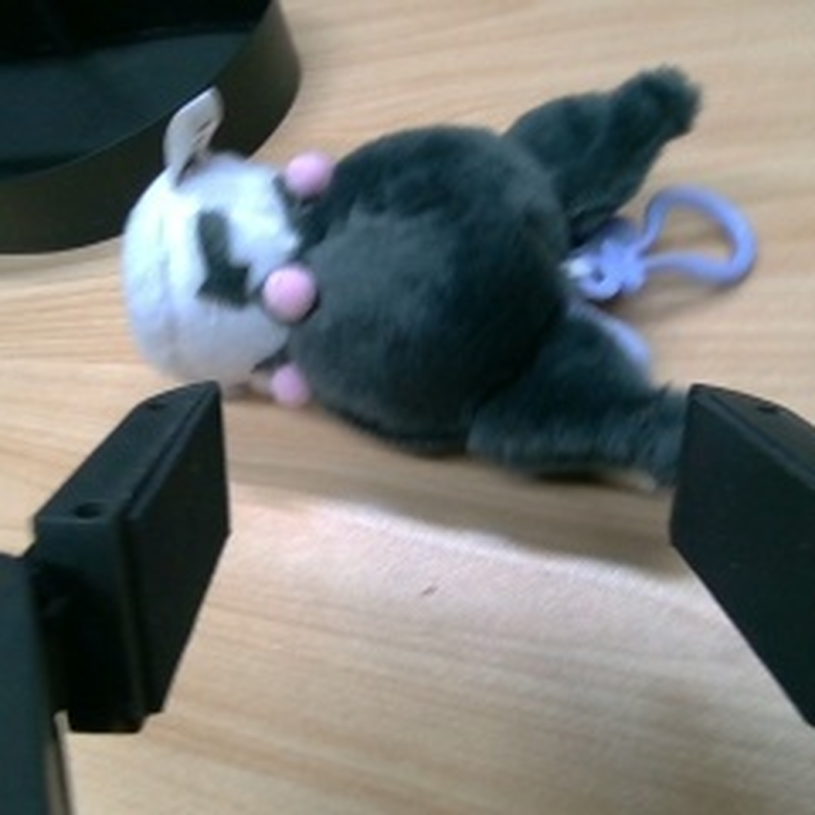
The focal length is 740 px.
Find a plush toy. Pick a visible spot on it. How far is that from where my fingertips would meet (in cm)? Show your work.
Where the fingertips would meet: pixel (447, 450), depth ≈ 11.2 cm
Plush toy: pixel (368, 283), depth ≈ 13.8 cm
Forward = object depth − fingertip depth = 13.8 − 11.2 = 2.6 cm
Right of the fingertips ≈ -1.3 cm
Down from the fingertips ≈ -3.0 cm
Straight-line distance = √(forward² + right² + down²) = √(2.6² + (-1.3)² + (-3.0)²) = 4.2 cm
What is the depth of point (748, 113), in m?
0.203
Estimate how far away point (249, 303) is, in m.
0.154
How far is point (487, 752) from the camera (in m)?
0.124
